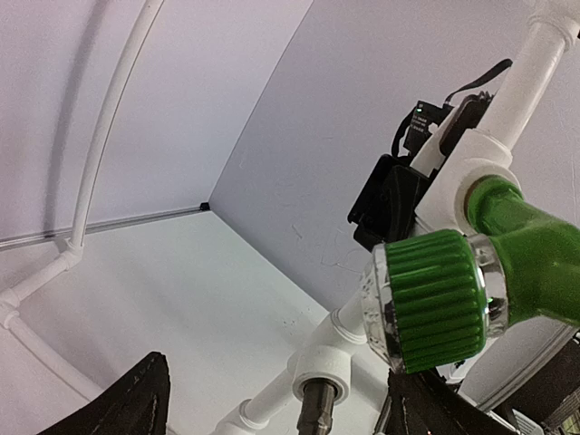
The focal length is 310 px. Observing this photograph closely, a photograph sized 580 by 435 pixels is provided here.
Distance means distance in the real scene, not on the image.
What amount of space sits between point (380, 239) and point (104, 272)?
52.9cm

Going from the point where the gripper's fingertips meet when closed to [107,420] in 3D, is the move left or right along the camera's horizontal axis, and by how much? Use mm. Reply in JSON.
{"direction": "left", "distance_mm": 41}

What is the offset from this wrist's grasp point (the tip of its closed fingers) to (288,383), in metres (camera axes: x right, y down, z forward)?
(0.005, 0.086, 0.129)

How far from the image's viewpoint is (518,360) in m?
0.579

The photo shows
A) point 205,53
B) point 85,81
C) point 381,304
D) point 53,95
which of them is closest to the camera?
point 381,304

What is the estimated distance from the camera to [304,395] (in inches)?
6.77

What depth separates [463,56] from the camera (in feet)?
1.908

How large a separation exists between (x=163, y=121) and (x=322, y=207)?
450 millimetres

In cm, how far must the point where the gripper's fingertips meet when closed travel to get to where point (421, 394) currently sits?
4.6

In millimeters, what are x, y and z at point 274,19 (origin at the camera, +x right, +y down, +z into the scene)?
(-20, -494, 689)

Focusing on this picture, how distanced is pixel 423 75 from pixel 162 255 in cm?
74.4

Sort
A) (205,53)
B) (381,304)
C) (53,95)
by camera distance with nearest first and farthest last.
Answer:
(381,304), (53,95), (205,53)

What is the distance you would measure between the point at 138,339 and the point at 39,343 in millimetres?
169

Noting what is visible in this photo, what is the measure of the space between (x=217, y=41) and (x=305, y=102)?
29.3cm

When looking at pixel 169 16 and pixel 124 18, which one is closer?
pixel 124 18

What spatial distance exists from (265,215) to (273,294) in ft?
0.801

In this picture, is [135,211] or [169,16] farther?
[135,211]

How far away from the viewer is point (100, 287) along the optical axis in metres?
0.491

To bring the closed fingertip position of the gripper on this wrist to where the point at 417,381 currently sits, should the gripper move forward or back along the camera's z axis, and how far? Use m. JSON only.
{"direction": "back", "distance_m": 0.019}

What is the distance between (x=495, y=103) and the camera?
0.139 metres

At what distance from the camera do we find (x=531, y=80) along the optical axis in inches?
4.79

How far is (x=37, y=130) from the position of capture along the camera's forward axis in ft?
1.320

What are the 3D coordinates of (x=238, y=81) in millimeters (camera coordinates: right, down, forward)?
(-112, -339, 748)

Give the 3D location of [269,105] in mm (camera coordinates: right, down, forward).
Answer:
(-36, -303, 848)

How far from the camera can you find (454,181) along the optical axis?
5.49 inches

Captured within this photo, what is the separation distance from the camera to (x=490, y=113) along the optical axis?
140 millimetres
